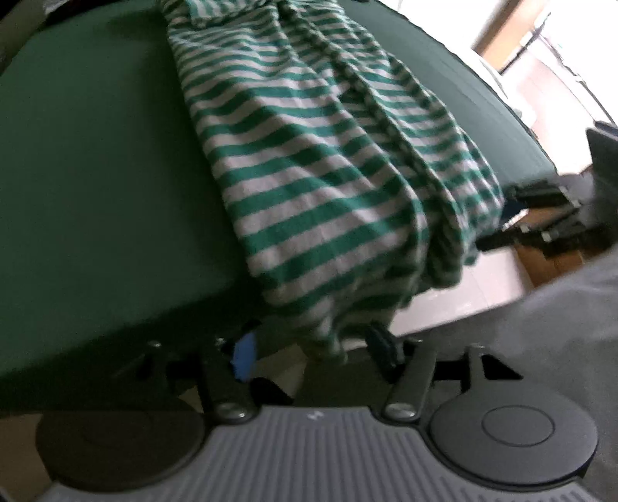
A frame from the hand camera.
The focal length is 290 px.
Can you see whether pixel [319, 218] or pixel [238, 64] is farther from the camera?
I think pixel [238, 64].
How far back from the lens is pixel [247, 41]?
Close to 204 mm.
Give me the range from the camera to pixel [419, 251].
Looks like 173 mm.
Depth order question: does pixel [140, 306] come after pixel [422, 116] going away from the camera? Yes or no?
no
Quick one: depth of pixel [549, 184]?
The depth is 221 mm.
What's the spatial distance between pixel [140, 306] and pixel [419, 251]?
They're about 162 mm apart.
